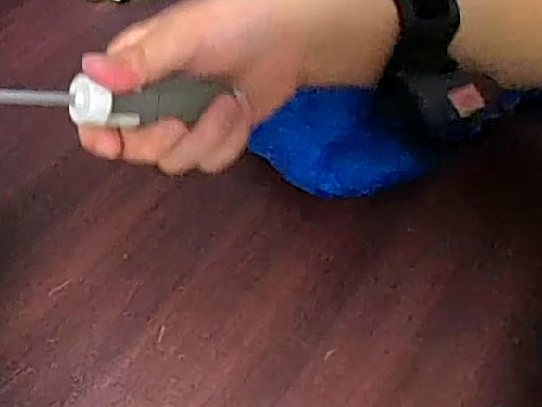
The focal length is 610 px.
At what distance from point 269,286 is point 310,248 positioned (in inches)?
1.56

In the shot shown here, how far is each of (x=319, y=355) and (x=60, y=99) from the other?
20.5 cm

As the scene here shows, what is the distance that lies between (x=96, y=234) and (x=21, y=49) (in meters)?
0.222

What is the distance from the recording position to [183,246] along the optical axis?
15.07 inches

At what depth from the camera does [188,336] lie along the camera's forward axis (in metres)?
0.353

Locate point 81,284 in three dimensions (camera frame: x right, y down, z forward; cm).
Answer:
(-11.5, 4.9, 36.0)

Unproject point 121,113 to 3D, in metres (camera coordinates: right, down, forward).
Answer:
(-0.063, -0.038, 0.249)

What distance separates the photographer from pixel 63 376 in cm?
32.8

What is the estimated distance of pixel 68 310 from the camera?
0.350 m

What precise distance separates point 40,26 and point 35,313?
0.287 meters

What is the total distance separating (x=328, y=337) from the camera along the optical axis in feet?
1.196

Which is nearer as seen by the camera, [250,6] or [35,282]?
[250,6]

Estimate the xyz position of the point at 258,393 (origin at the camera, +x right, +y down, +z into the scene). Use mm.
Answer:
(-10, 100, 342)

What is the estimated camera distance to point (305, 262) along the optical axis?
39.0 cm

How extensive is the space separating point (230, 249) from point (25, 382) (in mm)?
143

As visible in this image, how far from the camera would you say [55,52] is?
1.656ft

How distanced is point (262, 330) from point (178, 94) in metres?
0.157

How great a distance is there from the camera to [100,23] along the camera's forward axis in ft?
1.718

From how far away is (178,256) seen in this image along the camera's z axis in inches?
14.87
